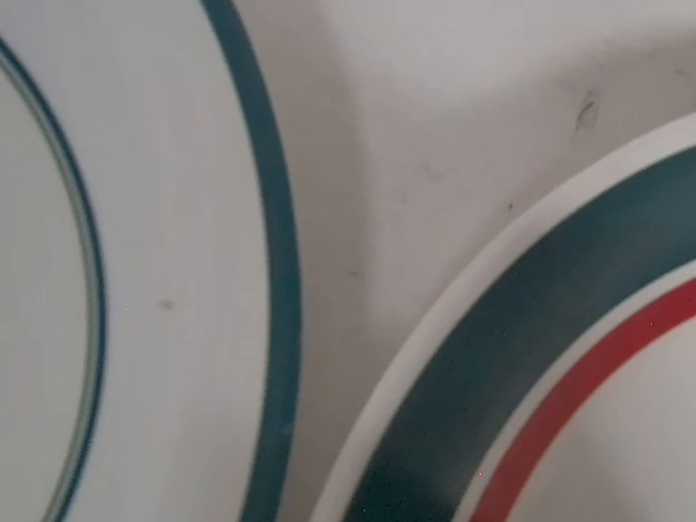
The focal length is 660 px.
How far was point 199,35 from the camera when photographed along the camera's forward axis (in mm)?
101

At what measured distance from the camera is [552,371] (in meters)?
0.09

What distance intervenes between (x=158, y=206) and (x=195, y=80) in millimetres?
17

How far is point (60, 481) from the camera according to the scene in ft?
0.32

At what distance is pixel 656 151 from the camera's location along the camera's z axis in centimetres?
8.7

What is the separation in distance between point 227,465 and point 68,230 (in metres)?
0.04

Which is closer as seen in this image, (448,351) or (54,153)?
(448,351)

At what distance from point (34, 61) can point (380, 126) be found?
0.159 ft

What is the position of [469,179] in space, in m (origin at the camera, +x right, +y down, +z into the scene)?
(0.020, -0.012, 0.106)

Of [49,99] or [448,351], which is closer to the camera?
[448,351]

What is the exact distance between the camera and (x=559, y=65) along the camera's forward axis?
108 mm

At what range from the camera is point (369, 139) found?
0.11 metres

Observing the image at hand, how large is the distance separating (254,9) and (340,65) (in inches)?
0.61

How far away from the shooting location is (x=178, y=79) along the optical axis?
102mm

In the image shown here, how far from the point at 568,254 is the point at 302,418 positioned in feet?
0.15

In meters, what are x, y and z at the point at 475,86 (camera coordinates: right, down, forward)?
(0.021, -0.026, 0.108)

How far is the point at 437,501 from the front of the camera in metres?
0.09

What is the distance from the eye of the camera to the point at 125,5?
0.10 meters

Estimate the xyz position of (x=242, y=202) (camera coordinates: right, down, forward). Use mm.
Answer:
(-13, -7, 98)

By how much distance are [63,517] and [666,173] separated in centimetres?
9.4
